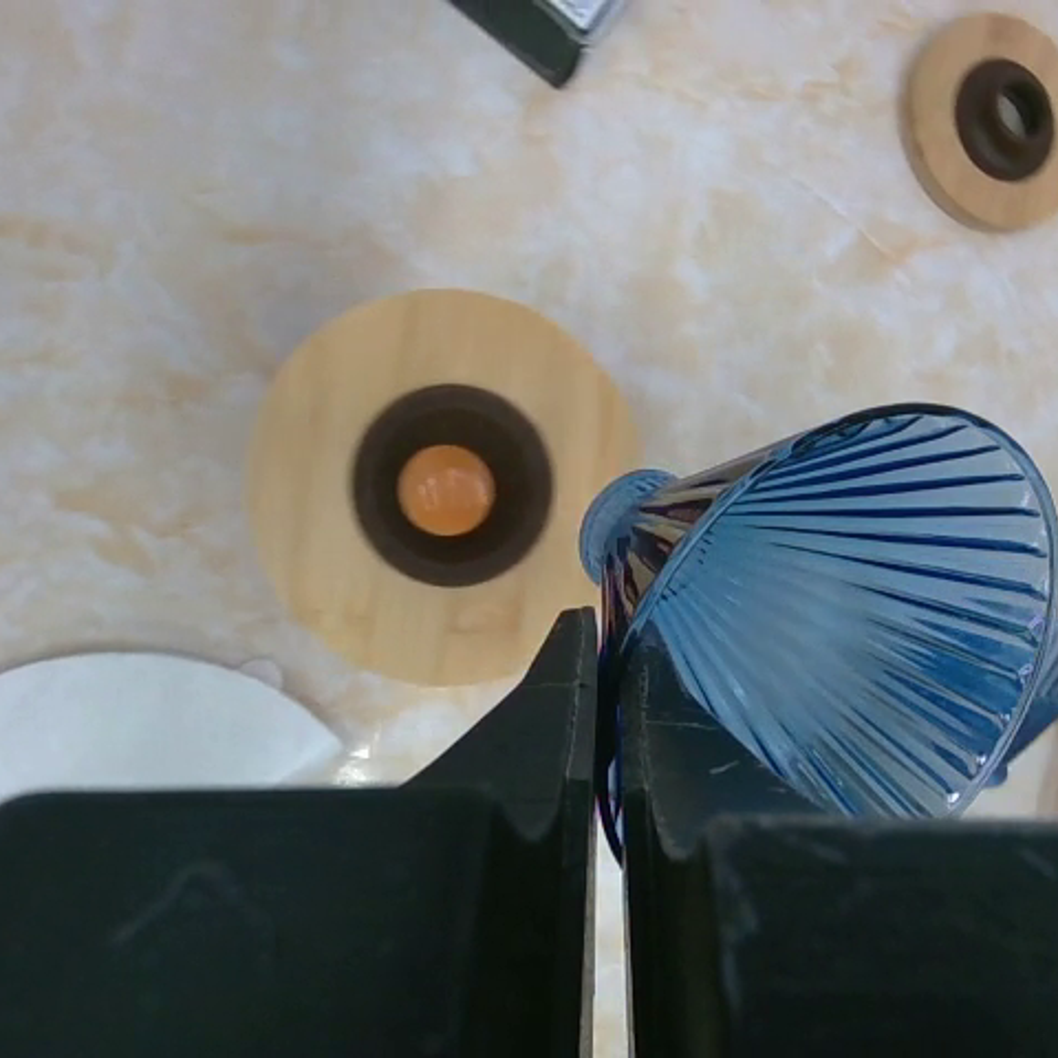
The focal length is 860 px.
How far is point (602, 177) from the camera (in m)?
0.421
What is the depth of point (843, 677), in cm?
17.5
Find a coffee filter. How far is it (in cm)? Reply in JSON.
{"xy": [109, 717], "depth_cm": 35.3}
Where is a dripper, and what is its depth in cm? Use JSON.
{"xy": [858, 596], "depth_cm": 17.5}
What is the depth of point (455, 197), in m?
0.401
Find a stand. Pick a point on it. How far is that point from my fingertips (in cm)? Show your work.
Where the fingertips would meet: at (610, 641), depth ≈ 14.9 cm
Stand: at (318, 474), depth ≈ 24.7 cm
Ahead = object depth - fingertip depth = 24.7 - 14.9 = 9.8 cm
Right of the fingertips ≈ -8.3 cm
Down from the fingertips ≈ -3.5 cm
Total distance = sqrt(ahead^2 + right^2 + down^2) = sqrt(9.8^2 + (-8.3)^2 + (-3.5)^2) = 13.3 cm
